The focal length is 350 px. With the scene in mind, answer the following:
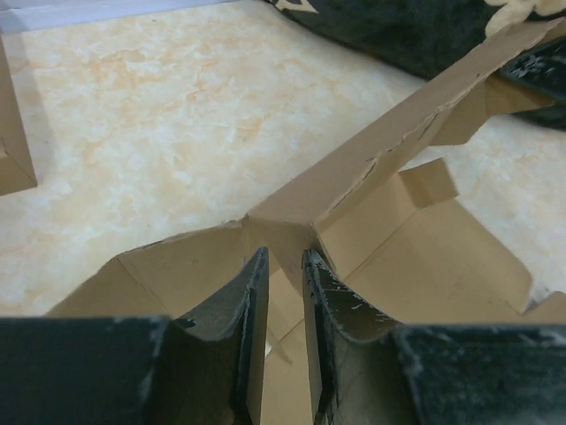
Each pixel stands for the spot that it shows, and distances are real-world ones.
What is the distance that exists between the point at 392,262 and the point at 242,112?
0.278 meters

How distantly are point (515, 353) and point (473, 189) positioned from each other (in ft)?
1.735

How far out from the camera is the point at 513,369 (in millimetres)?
31

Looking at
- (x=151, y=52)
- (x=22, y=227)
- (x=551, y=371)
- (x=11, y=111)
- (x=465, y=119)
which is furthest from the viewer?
(x=151, y=52)

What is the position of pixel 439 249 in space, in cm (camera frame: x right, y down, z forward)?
(19.2, 4.6, 43.6)

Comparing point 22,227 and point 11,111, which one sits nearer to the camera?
point 22,227

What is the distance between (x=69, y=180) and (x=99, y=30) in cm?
24.6

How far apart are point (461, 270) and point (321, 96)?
30.9 cm

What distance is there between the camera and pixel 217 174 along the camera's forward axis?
0.423 m

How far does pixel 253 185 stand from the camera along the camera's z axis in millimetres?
427

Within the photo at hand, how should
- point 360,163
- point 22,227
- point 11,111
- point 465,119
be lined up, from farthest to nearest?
point 11,111
point 22,227
point 465,119
point 360,163

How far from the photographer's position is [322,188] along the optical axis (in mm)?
168

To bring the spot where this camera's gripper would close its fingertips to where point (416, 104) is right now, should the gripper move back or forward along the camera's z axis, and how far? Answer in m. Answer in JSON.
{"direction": "forward", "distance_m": 0.072}

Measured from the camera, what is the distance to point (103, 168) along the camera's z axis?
39.8 cm

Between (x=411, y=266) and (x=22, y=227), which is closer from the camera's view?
(x=22, y=227)

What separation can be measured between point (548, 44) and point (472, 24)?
237 millimetres

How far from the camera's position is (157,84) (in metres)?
0.465

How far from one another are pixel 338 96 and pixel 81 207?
377 mm

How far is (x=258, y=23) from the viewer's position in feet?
1.829

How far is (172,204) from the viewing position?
39.6 cm

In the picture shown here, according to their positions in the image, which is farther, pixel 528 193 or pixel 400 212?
pixel 528 193

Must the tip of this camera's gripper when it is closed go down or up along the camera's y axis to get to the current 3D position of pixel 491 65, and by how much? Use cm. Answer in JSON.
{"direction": "up", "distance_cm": 11.5}

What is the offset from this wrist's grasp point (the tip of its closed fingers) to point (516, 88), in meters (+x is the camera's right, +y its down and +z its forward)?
(0.183, -0.118, 0.124)

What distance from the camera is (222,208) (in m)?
0.405

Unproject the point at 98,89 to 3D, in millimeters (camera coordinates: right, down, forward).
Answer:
(-244, -159, 443)

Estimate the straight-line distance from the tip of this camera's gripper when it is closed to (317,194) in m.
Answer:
0.035

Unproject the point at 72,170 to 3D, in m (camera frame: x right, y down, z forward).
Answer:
(-0.245, -0.048, 0.389)
